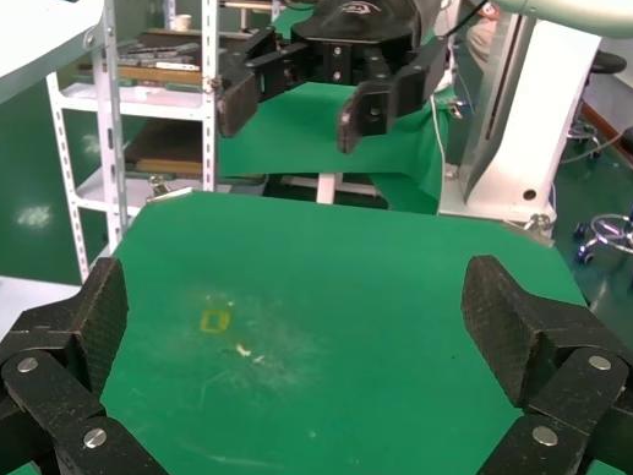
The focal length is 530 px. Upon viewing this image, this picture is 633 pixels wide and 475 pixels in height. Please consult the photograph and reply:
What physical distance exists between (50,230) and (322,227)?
5.222 ft

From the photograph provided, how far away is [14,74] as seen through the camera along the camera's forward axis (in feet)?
1.30

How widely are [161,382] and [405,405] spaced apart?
229 mm

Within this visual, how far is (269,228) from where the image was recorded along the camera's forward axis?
2.389 feet

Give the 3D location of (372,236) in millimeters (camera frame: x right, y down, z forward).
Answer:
(74, -1, 740)

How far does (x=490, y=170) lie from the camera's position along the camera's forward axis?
1871 mm

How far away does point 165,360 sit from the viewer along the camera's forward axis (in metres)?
0.51

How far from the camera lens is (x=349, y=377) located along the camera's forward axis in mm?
525

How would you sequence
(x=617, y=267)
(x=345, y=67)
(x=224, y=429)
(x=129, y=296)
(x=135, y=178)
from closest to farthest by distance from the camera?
(x=345, y=67) → (x=224, y=429) → (x=129, y=296) → (x=135, y=178) → (x=617, y=267)

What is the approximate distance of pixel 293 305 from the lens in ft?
1.98

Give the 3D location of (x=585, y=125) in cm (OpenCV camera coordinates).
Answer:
(155.5, -65.3, 328.2)

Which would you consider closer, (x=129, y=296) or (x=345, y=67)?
(x=345, y=67)

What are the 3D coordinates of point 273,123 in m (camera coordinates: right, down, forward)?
(-0.106, -0.278, 1.292)

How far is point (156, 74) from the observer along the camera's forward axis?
1434 mm

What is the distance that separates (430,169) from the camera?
4.201 feet

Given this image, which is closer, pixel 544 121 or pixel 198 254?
pixel 198 254

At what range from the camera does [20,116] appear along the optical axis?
9.264ft

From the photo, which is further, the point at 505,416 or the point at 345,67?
the point at 505,416

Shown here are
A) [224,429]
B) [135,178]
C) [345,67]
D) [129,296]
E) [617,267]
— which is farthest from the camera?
[617,267]

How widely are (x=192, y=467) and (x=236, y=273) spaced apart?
0.26 metres

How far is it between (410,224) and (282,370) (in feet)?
1.13

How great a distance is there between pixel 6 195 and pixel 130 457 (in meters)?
2.44

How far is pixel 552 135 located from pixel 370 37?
165.8 cm
